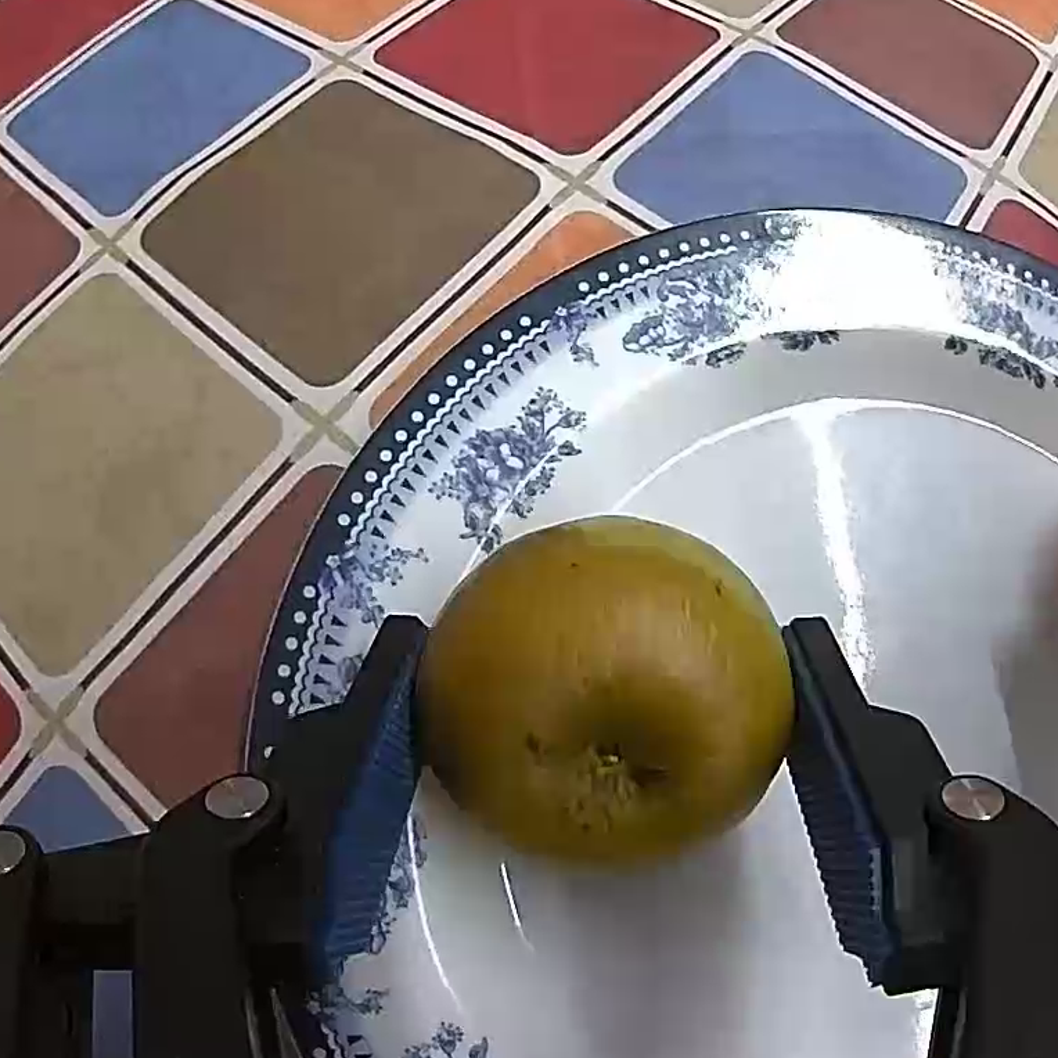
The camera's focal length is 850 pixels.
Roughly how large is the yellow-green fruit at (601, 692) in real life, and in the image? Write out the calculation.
True size ≈ 4.4 cm
Edges: (422, 735), (782, 649)
Size in the image = √((782 − 422)² + (735 − 649)²) = 370 px
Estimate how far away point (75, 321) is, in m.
0.16
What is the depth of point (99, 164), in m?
0.18
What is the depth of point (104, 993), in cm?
10.2
